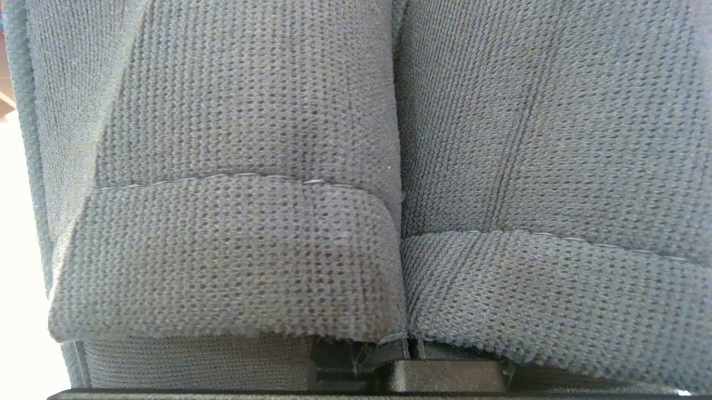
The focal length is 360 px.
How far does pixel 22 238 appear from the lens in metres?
0.745

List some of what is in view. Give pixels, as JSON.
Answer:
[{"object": "slippers", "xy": [389, 166]}]
